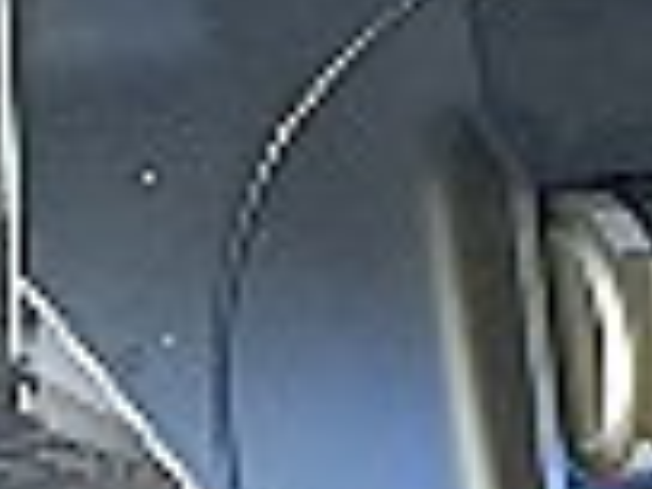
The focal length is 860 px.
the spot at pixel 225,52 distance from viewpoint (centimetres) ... 42
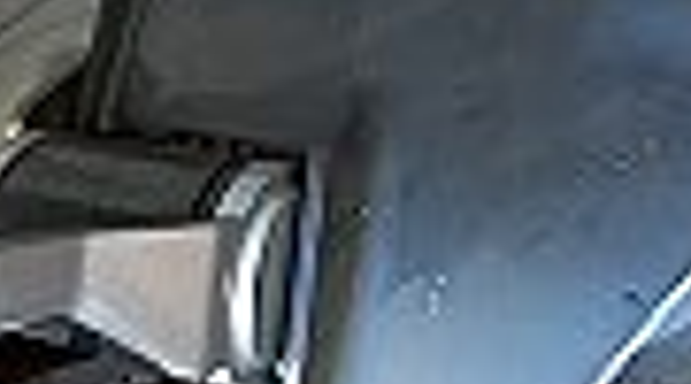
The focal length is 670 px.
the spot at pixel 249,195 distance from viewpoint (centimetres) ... 36
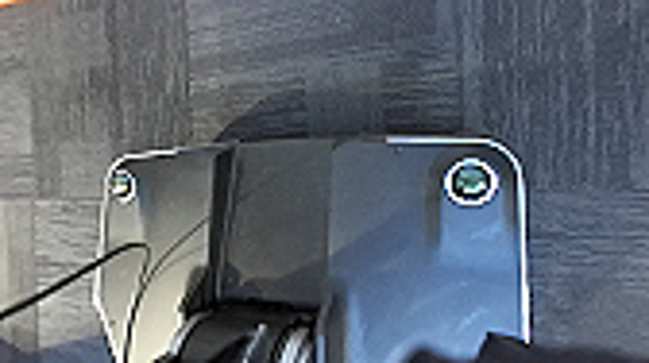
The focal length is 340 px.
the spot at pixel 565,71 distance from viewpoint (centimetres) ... 60
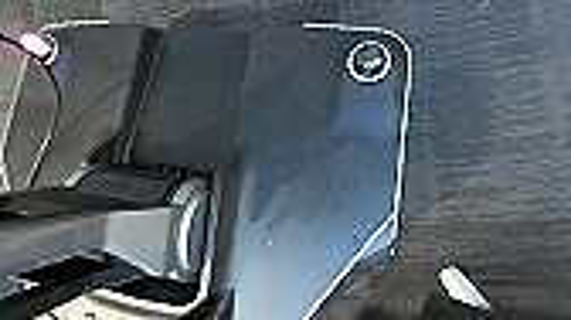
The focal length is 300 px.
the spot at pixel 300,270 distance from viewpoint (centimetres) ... 38
